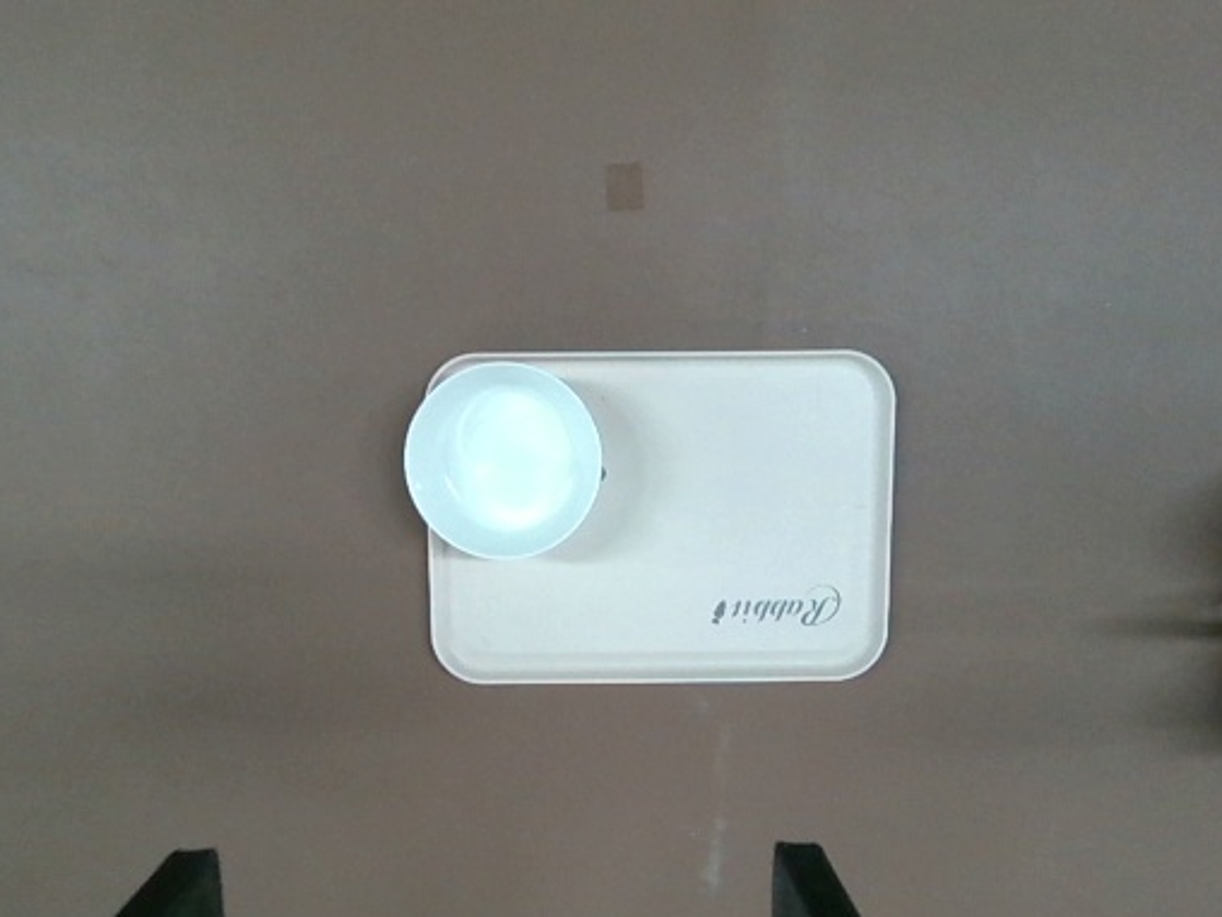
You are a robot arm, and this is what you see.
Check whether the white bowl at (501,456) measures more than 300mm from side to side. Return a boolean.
false
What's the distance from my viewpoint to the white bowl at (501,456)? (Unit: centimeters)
It's 59.5cm away.
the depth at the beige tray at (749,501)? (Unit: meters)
I'd say 0.619m.
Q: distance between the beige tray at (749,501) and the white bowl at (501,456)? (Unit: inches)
I get 6.6in.
